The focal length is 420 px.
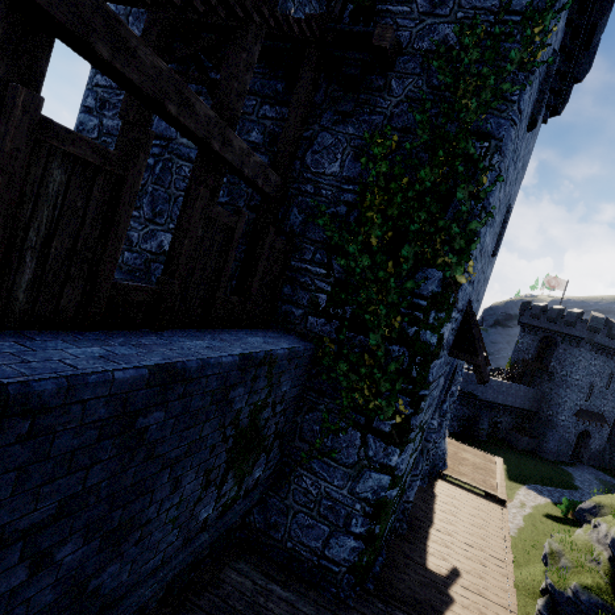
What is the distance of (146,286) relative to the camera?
184 inches

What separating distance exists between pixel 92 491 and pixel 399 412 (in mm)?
4958

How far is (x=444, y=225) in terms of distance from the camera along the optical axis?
6943 mm

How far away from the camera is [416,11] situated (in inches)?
296

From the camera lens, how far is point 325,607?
684cm

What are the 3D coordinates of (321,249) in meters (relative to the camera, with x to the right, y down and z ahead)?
(0.31, -1.08, 7.93)

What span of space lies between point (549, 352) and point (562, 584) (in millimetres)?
45474

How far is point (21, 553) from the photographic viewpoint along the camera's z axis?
2992mm

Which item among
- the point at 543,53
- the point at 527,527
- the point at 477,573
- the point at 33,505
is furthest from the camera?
the point at 527,527

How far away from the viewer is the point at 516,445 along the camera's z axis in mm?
45394

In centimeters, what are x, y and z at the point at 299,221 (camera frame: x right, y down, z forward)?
(-11, -163, 817)

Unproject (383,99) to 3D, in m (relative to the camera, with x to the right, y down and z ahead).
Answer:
(1.42, -3.78, 7.64)

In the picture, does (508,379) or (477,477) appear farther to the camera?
(508,379)

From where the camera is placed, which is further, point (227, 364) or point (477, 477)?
point (477, 477)

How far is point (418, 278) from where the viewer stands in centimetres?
715

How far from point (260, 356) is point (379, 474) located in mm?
3406

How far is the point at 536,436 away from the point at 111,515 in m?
53.3

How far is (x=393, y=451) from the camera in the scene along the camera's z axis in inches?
283

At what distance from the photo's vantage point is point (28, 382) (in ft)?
8.81

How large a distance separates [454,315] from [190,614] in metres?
6.19

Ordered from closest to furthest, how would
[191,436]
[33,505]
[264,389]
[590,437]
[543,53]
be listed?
[33,505], [191,436], [264,389], [543,53], [590,437]

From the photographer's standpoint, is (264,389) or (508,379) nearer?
(264,389)

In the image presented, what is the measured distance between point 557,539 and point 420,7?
67.5 feet
